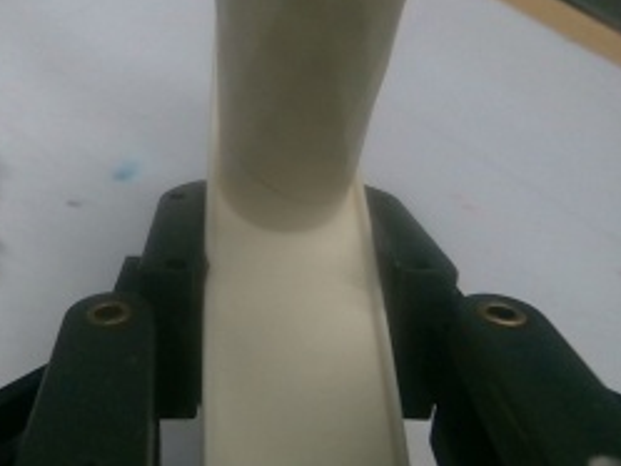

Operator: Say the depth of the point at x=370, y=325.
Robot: 83 millimeters
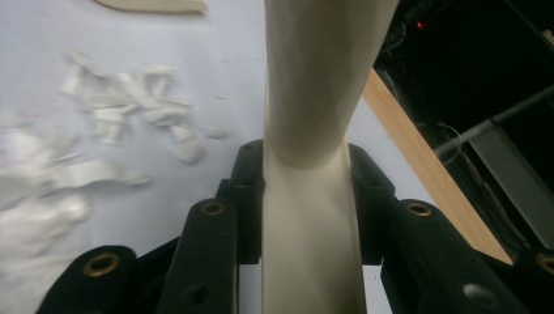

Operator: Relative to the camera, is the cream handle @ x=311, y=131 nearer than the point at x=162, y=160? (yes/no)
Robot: Yes
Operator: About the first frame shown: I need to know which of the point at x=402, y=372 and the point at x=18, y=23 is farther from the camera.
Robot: The point at x=18, y=23
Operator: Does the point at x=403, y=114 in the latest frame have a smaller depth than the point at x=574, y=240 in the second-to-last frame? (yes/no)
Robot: No
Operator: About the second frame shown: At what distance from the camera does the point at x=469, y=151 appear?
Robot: 1367 millimeters
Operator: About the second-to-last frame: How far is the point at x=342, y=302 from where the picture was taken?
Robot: 85 millimeters
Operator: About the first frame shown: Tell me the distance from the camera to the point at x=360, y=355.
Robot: 80 millimeters
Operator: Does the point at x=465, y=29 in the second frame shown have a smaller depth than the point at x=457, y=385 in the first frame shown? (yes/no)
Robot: No
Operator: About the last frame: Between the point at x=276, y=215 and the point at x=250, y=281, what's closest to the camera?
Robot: The point at x=276, y=215
